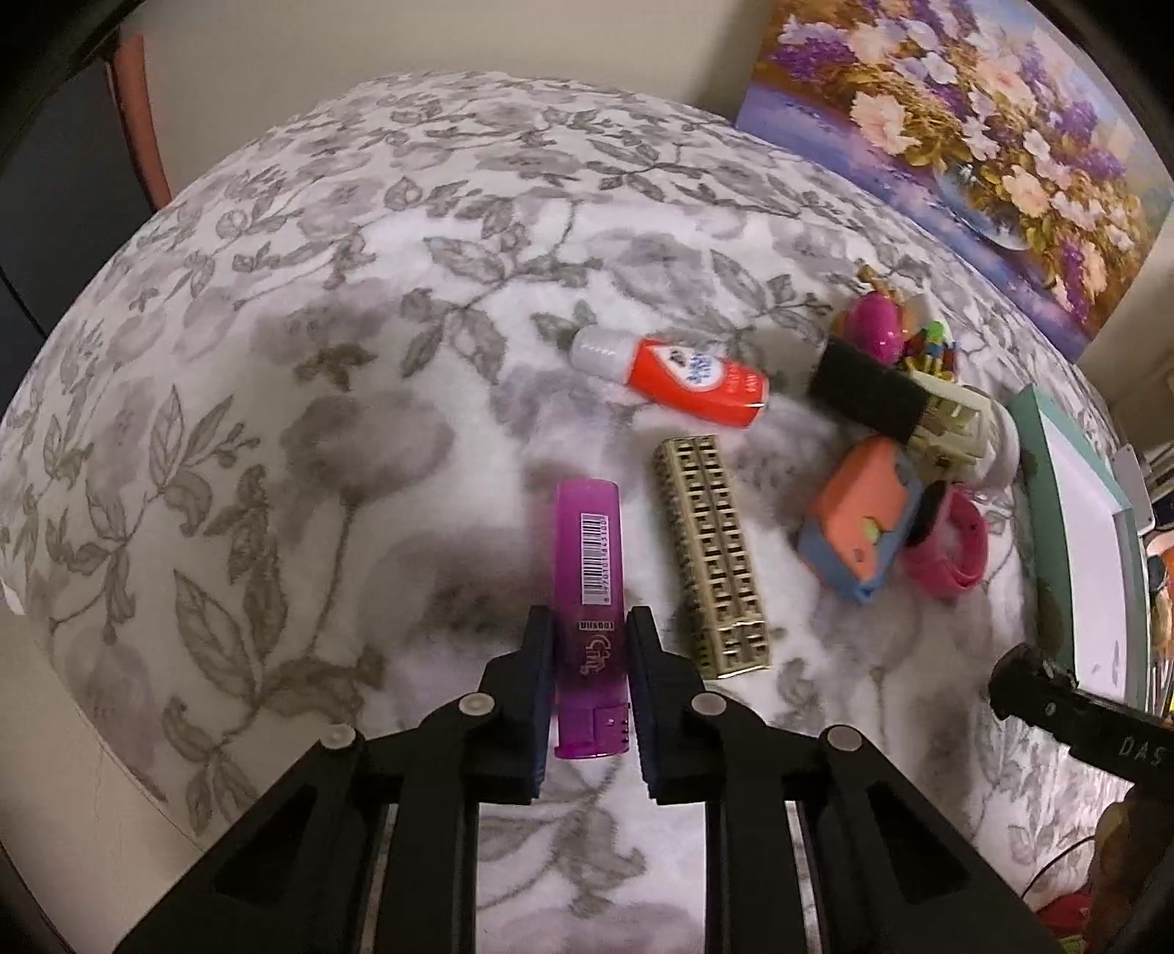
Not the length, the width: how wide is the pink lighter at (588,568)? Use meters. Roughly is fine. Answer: 0.02 m
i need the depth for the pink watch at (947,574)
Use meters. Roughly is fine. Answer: 0.14 m
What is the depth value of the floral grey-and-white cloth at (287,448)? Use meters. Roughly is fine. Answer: 0.14 m
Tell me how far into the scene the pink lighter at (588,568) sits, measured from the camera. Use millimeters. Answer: 121 mm
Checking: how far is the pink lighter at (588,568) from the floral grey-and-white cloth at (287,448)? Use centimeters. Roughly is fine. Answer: 12 cm
